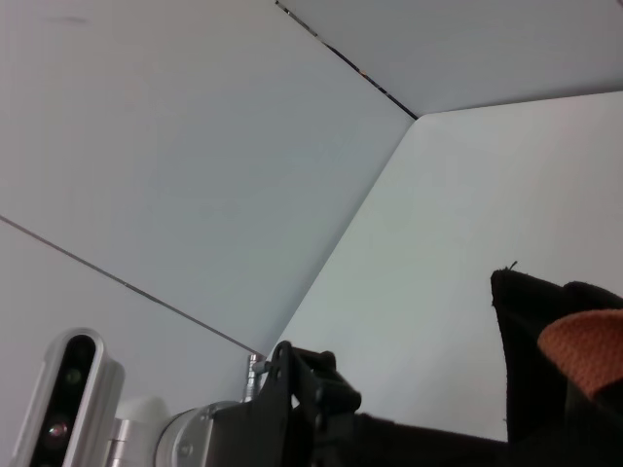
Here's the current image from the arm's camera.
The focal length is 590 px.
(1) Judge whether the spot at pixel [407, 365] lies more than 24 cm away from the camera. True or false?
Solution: true
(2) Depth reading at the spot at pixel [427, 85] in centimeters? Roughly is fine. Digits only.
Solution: 74
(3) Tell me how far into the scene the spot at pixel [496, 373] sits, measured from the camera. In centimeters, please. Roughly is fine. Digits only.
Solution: 46
